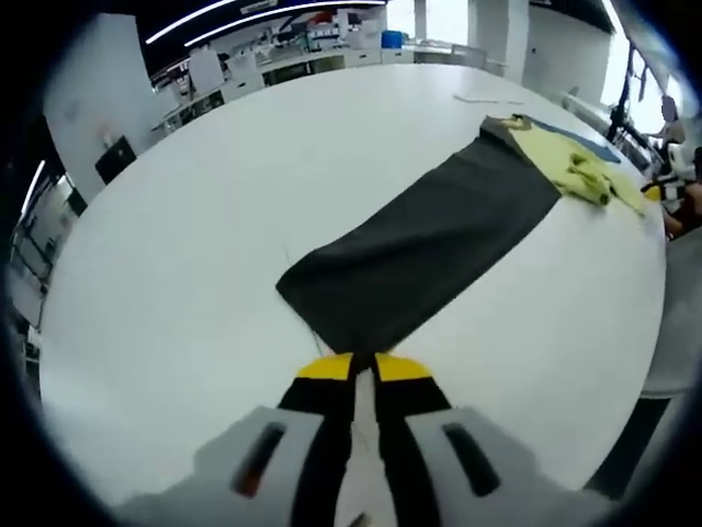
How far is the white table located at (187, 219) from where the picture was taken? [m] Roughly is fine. Roughly 0.23 m.
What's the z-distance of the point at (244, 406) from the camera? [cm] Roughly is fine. The camera is 12 cm from the point at (244, 406).
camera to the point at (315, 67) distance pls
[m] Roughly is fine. It's 2.15 m away.
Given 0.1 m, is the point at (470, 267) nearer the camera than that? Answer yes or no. no
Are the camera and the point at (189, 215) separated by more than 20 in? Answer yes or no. no
